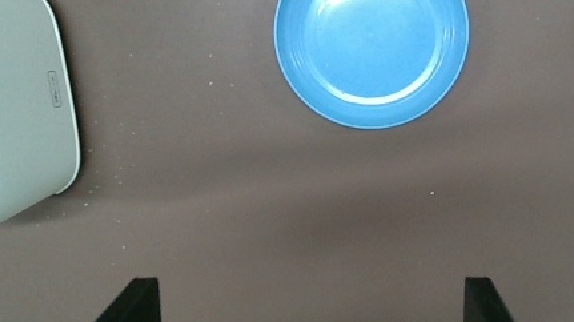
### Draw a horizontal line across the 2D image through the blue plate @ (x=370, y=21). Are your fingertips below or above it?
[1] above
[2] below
2

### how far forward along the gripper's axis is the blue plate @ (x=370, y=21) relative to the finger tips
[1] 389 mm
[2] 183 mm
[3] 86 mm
1

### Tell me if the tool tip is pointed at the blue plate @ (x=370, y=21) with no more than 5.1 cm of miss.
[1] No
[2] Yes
1

